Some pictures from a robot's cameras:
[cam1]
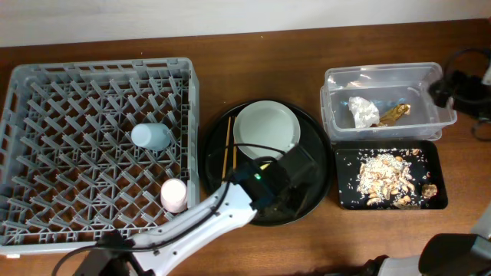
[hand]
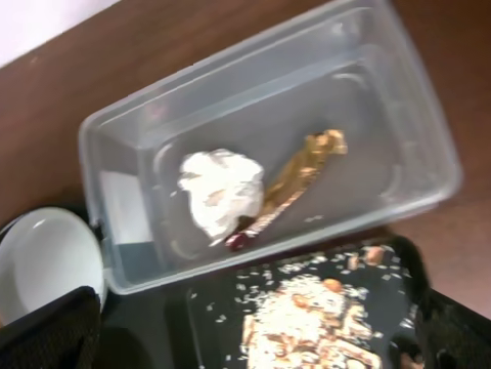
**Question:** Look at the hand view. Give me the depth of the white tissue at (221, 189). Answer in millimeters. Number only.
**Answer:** 348

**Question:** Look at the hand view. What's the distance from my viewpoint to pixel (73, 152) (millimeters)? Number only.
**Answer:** 486

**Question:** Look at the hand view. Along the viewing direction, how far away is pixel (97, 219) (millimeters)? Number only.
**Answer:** 330

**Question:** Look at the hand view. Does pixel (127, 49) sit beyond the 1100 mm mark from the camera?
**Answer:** no

